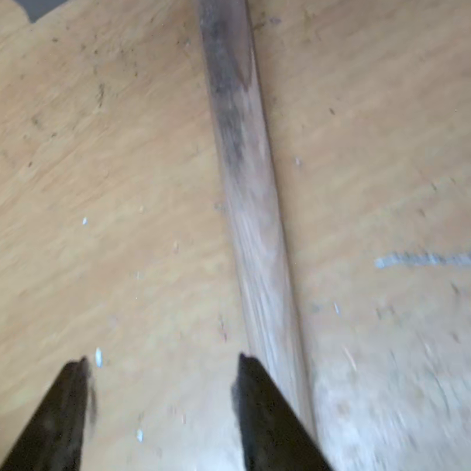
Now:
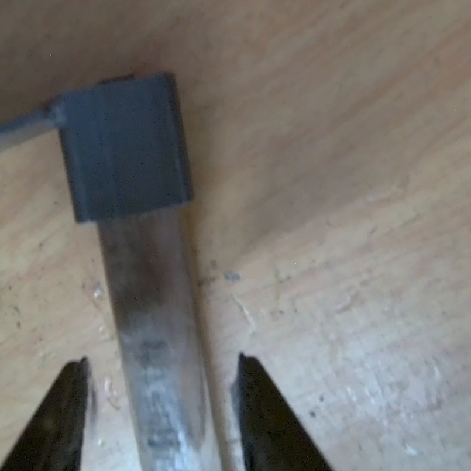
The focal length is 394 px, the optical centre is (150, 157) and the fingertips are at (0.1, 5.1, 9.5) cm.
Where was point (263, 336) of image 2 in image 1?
[297, 59]
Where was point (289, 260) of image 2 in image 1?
[314, 3]
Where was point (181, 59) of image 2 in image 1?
out of view
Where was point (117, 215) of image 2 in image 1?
out of view
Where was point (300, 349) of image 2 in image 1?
[323, 65]
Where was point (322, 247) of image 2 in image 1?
out of view
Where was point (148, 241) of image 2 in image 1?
out of view
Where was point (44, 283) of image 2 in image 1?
[153, 44]
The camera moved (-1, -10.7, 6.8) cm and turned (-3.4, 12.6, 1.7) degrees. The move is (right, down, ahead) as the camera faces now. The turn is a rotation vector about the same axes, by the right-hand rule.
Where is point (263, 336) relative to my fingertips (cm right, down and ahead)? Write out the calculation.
In image 1: (297, 59)
Lens distortion: small
With the camera's turn undone = (297, 59) rotated by (3.4, -12.6, -1.7) degrees = (203, 37)
Parallax in y = 37 - 336 = -299 px
Pixels from centre = 37 - 157 = -120 px
Depth = (focal length * move down - pixels from centre * move ahead) / parallax = (394 * (-10.7) - (-120) * 6.8) / (-299) = (-4215.8 - (-816)) / (-299) = -3399.8 / (-299) = 11.4 cm
Right of the camera ~ 3.3 cm
Down from the camera ~ 4.8 cm
Offset = (right, down, depth) - fingertips = (3.3, 4.8, 11.4) - (0.1, 5.1, 9.5) = (3.2, -0.3, 1.9) cm
Between the fingers? no
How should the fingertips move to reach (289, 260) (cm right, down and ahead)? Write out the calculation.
In image 1: (314, 3)
Lens distortion: small
With the camera's turn undone = (314, 3) rotated by (3.4, -12.6, -1.7) degrees = (218, -17)
Parallax in y = -17 - 260 = -277 px
Pixels from centre = -17 - 157 = -174 px
Depth = (focal length * move down - pixels from centre * move ahead) / parallax = (394 * (-10.7) - (-174) * 6.8) / (-277) = (-4215.8 - (-1183.2)) / (-277) = -3032.6 / (-277) = 10.9 cm
Right of the camera ~ 3.9 cm
Down from the camera ~ 2.7 cm
Offset = (right, down, depth) - fingertips = (3.9, 2.7, 10.9) - (0.1, 5.1, 9.5) = (3.8, -2.4, 1.4) cm
Between the fingers? no
